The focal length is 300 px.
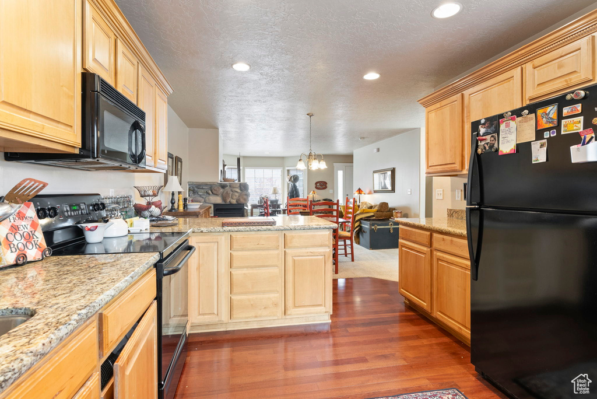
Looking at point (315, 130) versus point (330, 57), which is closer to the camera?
point (330, 57)

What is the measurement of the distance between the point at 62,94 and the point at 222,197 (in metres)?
4.89

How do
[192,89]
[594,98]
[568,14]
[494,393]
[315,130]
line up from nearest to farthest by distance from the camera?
[594,98] → [494,393] → [568,14] → [192,89] → [315,130]

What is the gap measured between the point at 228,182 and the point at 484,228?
533cm

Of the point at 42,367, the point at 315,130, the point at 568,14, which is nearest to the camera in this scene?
the point at 42,367

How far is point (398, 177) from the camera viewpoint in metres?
6.91

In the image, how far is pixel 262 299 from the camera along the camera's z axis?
2.55 m

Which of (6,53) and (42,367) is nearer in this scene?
(42,367)

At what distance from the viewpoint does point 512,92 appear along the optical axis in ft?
7.32

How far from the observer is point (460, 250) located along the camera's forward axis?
224cm

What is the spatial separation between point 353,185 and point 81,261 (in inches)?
360

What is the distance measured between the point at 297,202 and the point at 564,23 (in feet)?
12.2

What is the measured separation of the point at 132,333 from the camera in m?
1.08

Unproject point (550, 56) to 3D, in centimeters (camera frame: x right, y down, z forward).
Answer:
(164, -93, 193)

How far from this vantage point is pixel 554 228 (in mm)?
1409

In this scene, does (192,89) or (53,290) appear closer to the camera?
(53,290)

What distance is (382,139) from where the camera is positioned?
24.2 ft

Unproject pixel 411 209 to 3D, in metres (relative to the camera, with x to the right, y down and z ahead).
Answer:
(2.45, 0.21, 6.42)

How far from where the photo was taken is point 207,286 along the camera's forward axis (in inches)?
97.1

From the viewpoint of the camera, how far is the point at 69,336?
0.70 metres

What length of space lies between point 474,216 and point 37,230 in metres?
2.34

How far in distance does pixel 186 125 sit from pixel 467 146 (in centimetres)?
472

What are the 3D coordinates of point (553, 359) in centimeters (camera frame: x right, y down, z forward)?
(121, 76, 141)
